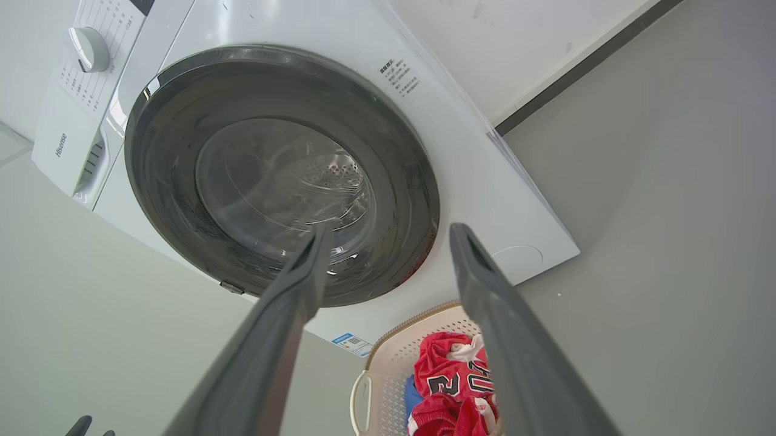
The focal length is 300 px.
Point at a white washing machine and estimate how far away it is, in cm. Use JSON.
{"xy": [251, 118], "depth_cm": 40.9}
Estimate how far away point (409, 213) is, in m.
0.459
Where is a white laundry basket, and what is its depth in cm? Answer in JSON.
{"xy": [389, 368], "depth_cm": 63.6}
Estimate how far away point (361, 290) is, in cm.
58.1
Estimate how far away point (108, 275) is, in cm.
106.9
